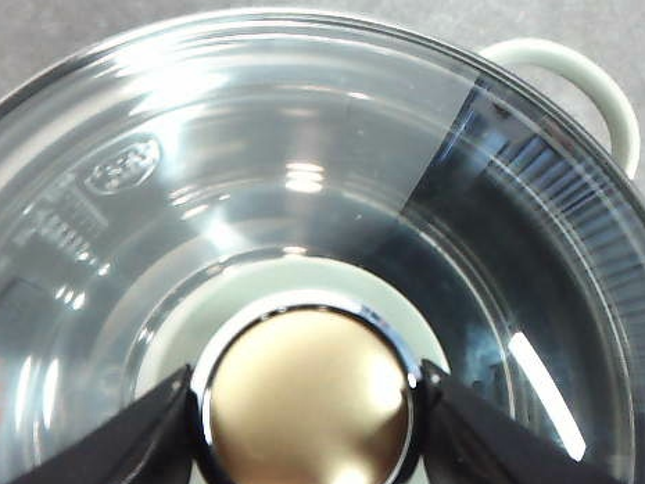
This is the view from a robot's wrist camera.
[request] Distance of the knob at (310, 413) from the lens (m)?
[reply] 0.13 meters
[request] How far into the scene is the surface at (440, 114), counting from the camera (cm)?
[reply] 21 centimeters
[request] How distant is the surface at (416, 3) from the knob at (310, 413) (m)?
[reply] 0.30 meters
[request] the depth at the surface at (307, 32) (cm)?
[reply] 20 centimeters
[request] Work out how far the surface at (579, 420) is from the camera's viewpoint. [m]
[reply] 0.22 meters
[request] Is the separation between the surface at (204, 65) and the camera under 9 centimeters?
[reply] no
